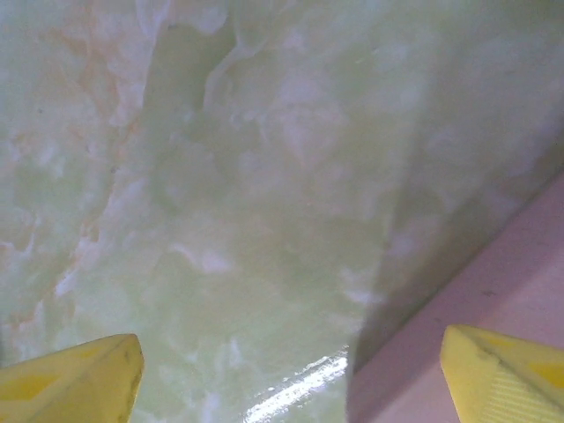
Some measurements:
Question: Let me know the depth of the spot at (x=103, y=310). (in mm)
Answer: roughly 157 mm

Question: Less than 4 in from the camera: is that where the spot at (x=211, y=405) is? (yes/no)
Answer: no

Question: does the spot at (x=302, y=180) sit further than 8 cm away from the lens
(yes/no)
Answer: yes

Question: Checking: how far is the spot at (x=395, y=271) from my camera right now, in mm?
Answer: roughly 131 mm

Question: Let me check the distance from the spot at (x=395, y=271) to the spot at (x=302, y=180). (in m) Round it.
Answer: roughly 0.05 m

